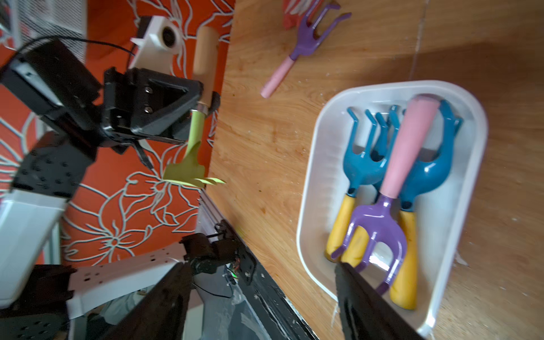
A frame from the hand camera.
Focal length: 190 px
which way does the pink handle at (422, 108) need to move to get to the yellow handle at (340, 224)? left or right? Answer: left
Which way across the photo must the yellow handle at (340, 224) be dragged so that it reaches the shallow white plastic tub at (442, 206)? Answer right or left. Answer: right
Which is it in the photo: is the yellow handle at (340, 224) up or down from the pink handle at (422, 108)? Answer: down
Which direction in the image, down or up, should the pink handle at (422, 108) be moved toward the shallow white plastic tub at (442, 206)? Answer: down
